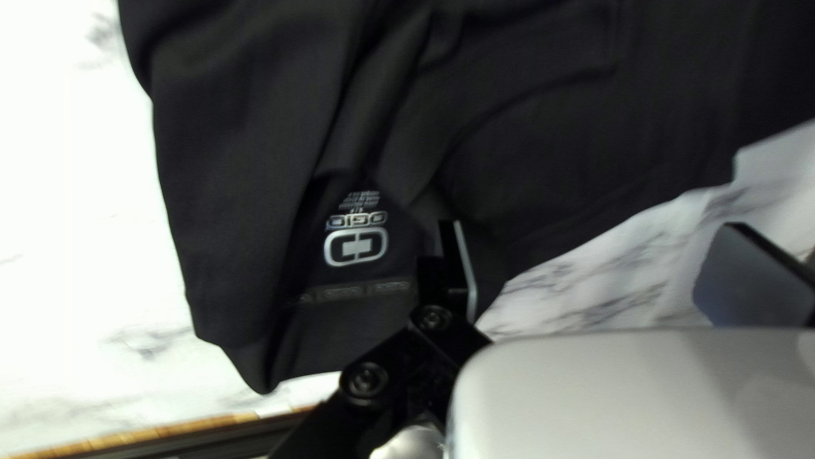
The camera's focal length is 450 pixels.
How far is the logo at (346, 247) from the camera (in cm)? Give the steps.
Physical span: about 3.8 cm
Edges: (324, 250), (387, 242)
Apparent span = sqrt((387 - 324)^2 + (250 - 242)^2) = 64 px
Depth = focal length * physical span / apparent span = 450 * 3.8 / 64 = 26.7 cm
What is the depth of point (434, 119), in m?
0.214
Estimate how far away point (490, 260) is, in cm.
27.0
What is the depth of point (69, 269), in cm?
22.5
